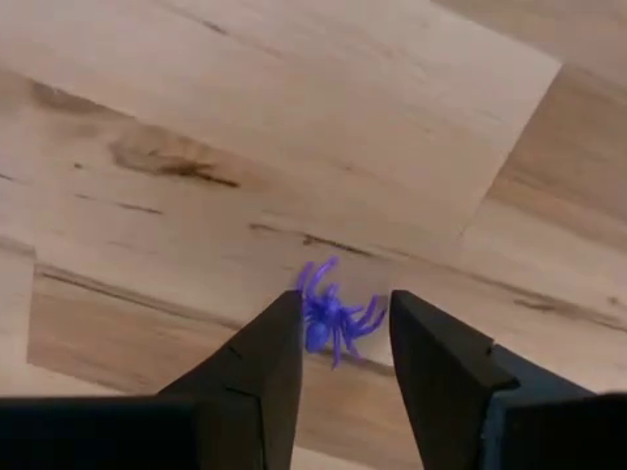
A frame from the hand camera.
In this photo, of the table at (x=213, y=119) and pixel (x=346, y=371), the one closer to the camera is the table at (x=213, y=119).
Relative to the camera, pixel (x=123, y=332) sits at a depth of 12.6 centimeters.
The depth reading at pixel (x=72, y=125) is 9.9 centimeters.
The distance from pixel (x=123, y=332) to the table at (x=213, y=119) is 7.1 centimeters.
